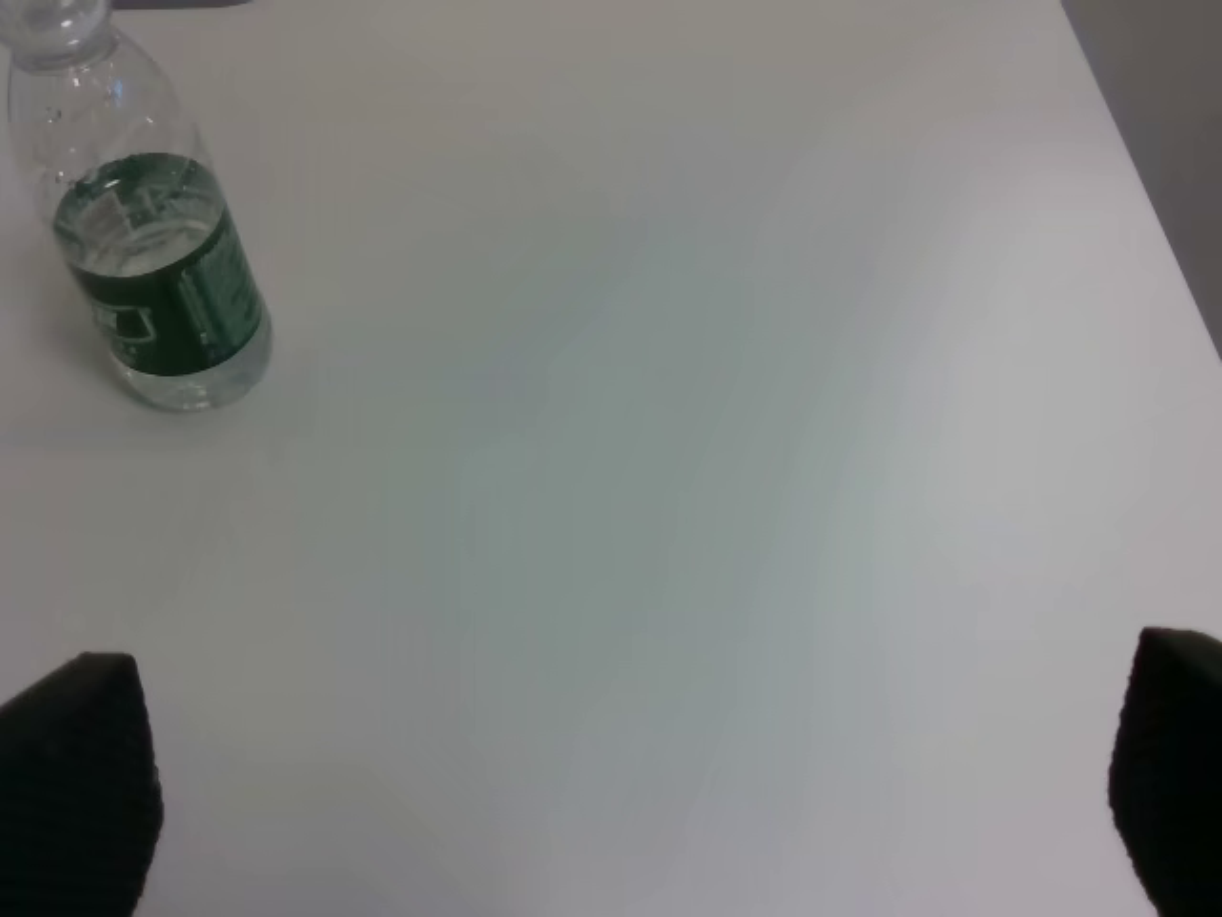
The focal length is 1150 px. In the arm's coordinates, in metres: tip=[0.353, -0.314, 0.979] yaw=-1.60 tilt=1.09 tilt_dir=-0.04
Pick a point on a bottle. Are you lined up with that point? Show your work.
Bottle: at (163, 268)
Spot straight below the gripper: below the picture
Error right in the picture ≈ -0.143 m
Error up in the picture ≈ 0.232 m
Picture right, in the arm's axes = (cos(yaw), sin(yaw)) = (cos(-1.60), sin(-1.60)) = (-0.029, -1.000)
Picture up, in the arm's axes = (-sin(yaw), cos(yaw)) = (1.000, -0.029)
Move = error right × picture right + error up × picture up = -0.143 × (-0.029, -1.000) + 0.232 × (1.000, -0.029) = (0.236, 0.136) m
Target = tip + move = (0.353, -0.314) + (0.236, 0.136) = (0.589, -0.178) m
Length of the move = √(0.236² + 0.136²) = 0.272 m
Lined up (within 0.02 m)? 0.272 ≥ 0.02, so no
